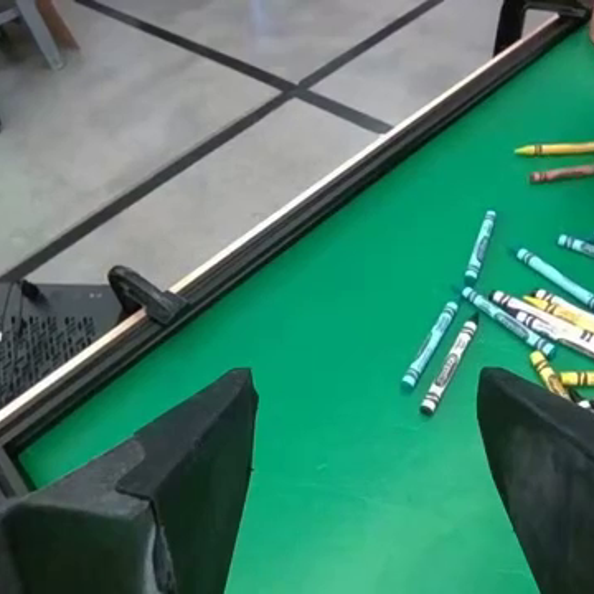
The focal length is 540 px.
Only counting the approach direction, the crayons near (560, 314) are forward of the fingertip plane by 25.9 cm.
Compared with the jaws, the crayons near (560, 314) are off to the right.
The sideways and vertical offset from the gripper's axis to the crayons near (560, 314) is 16.3 cm right and 8.3 cm down.
